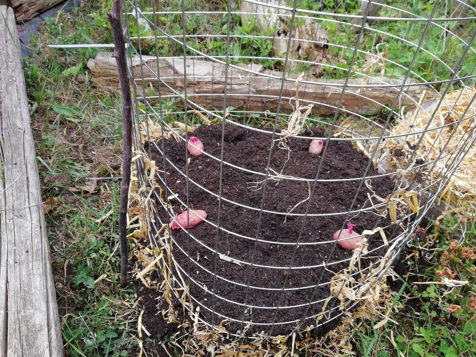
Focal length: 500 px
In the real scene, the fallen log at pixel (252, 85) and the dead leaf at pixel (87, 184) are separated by 0.55 metres, point to point.
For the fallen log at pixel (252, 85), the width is 0.14 metres.
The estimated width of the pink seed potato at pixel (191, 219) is 0.04 metres.
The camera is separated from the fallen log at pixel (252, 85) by 1.46 metres.
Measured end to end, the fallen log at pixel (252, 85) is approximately 1.04 metres.
